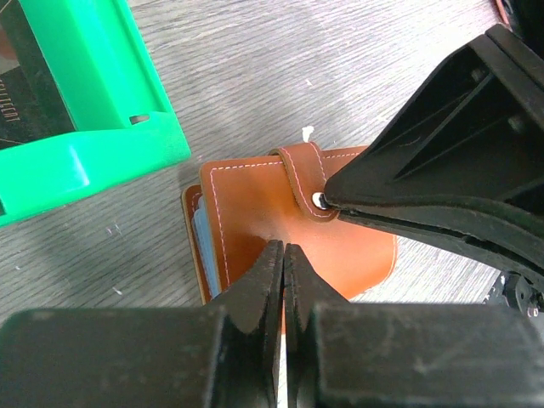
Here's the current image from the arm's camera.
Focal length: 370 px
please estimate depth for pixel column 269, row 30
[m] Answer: about 0.182 m
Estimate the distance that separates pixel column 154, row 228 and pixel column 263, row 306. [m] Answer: about 0.077 m
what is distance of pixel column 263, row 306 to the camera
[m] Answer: about 0.082 m
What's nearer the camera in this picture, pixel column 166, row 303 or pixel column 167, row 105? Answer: pixel column 167, row 105
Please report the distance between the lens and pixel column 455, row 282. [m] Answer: about 0.270 m
